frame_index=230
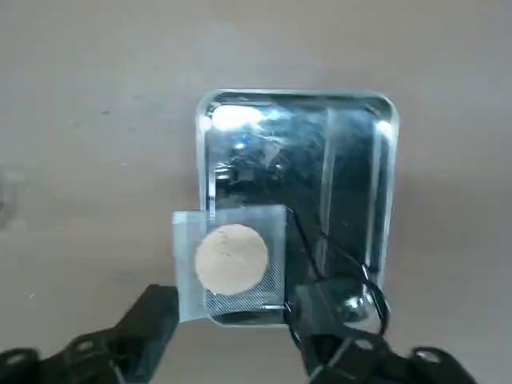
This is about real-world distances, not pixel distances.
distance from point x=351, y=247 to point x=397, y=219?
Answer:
2.4 inches
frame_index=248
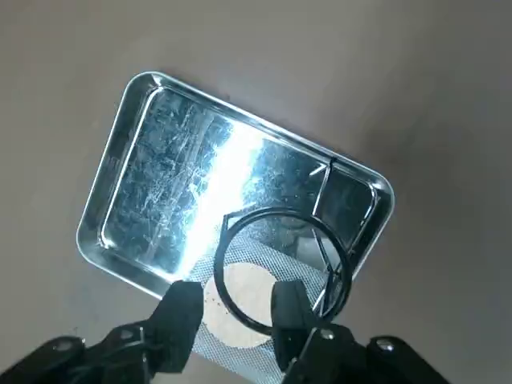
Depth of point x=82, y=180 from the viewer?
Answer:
12.9 inches
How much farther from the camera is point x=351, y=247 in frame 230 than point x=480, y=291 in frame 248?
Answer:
3.2 inches
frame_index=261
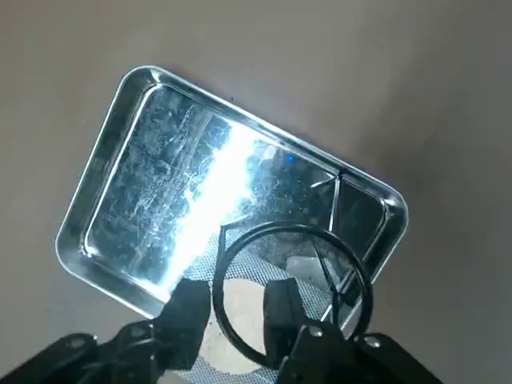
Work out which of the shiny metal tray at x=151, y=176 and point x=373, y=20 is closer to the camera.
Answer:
Point x=373, y=20
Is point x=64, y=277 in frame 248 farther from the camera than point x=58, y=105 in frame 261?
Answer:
Yep
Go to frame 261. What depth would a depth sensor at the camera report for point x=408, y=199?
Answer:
10.2 inches
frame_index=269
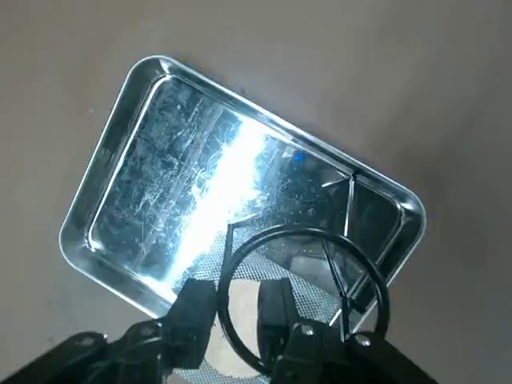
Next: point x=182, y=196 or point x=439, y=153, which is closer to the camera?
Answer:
Point x=439, y=153
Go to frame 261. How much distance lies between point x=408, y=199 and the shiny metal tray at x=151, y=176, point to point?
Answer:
8.9 inches
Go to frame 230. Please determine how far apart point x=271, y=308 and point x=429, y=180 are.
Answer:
9.3 inches
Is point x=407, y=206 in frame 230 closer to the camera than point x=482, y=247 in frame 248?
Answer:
Nope
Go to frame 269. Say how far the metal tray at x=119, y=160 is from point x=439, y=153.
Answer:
10.6 inches
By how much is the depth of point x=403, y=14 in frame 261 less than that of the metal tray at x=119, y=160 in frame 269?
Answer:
1.4 inches
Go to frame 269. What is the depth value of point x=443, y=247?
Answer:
9.7 inches
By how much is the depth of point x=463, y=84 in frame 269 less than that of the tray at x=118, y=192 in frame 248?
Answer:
3.6 inches
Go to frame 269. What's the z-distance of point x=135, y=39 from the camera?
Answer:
10.5 inches
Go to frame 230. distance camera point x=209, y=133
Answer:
13.3 inches
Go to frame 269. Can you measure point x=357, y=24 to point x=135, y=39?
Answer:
7.2 inches
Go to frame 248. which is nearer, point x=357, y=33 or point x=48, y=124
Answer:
Point x=357, y=33
